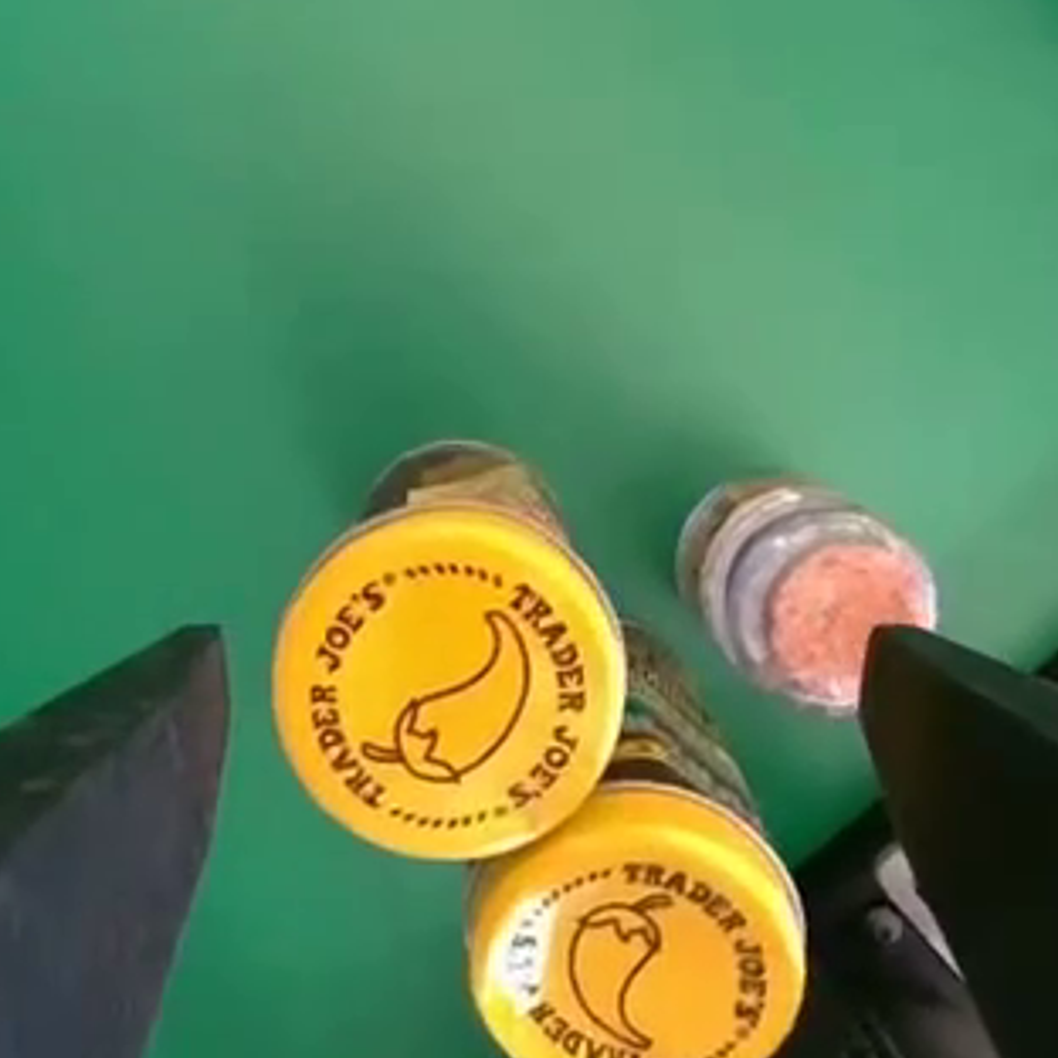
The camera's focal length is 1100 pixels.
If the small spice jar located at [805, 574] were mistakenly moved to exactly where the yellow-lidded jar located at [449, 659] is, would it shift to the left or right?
left
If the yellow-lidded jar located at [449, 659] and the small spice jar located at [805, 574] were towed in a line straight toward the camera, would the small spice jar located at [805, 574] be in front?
no
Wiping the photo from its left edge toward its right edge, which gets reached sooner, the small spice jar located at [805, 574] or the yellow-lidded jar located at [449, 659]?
the yellow-lidded jar
